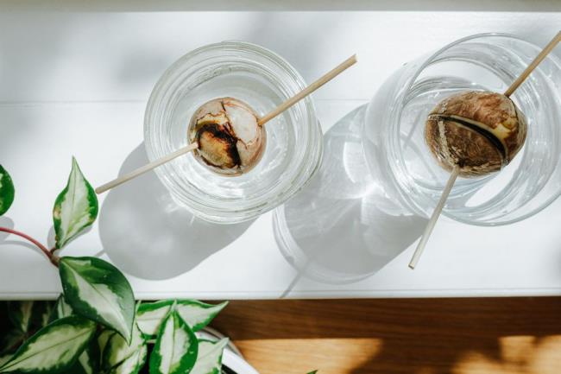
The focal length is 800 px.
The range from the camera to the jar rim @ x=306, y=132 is 40.5 cm.
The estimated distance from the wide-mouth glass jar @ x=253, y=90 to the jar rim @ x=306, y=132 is 4.5 cm.
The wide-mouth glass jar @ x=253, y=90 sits 43.0 cm from the camera.
